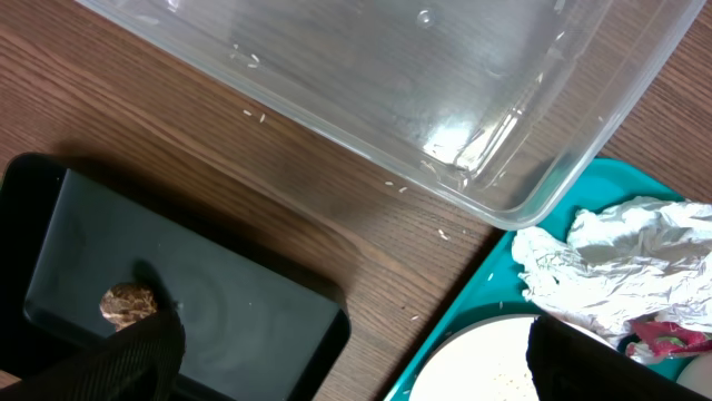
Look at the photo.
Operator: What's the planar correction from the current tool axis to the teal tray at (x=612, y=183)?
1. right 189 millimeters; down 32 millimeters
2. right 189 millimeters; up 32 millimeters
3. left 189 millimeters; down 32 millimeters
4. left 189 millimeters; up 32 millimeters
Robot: 1
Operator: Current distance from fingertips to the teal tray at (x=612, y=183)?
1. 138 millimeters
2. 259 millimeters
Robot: 2
